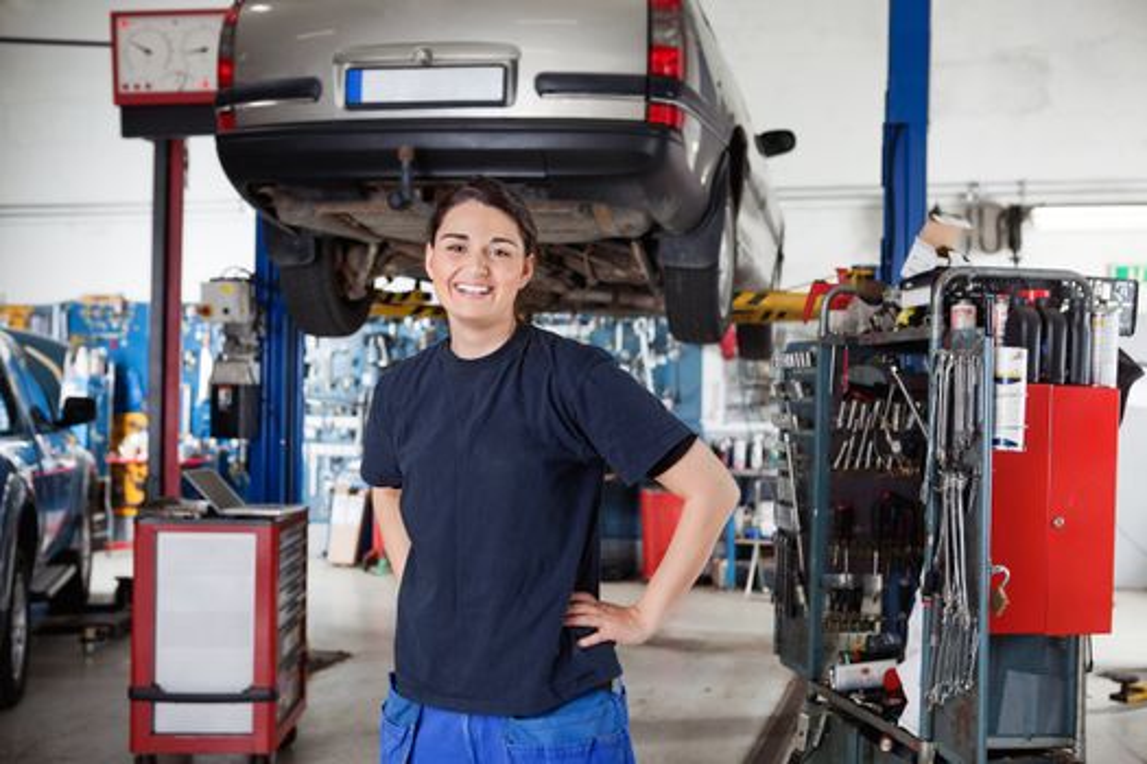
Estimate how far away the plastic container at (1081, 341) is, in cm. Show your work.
Endpoints: (1079, 299), (1079, 384)
Real size ≈ 20.3 cm
Apparent size = 384 − 299 = 85 px
Focal length ≈ 1160 px
Distance = focal length × real size / apparent size = 1160 × 20.3 / 85 = 277.0 cm
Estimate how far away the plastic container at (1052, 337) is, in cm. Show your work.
Endpoints: (1050, 301), (1051, 383)
Real size ≈ 19.4 cm
Apparent size = √((1051 − 1050)² + (383 − 301)²) = 82 px
Distance = focal length × real size / apparent size = 1160 × 19.4 / 82 = 274.4 cm
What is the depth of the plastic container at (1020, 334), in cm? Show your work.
Endpoints: (1030, 304), (1028, 381)
Real size ≈ 18.0 cm
Apparent size = √((1030 − 1028)² + (381 − 304)²) = 77 px
Distance = focal length × real size / apparent size = 1160 × 18.0 / 77 = 271.2 cm
